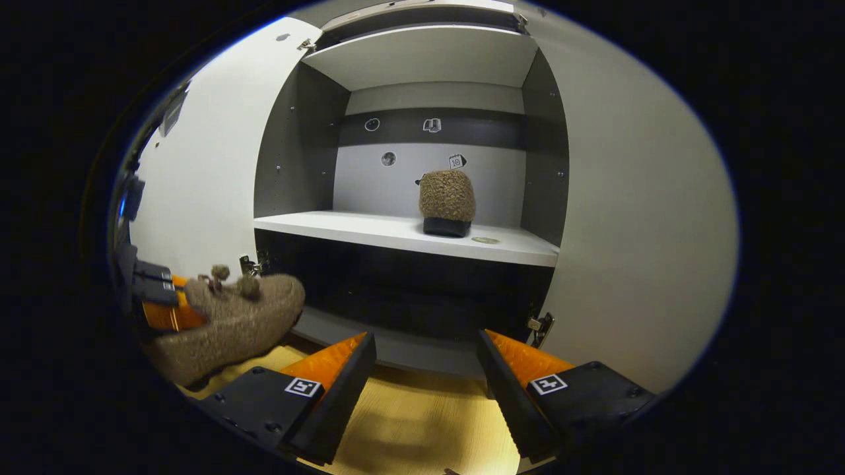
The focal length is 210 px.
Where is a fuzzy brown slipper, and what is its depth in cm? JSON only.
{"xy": [447, 201], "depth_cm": 22.1}
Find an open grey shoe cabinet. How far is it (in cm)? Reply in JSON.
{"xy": [310, 145], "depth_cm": 38.9}
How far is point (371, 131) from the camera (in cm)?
46.8
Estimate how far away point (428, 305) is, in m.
0.431
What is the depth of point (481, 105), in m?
0.398
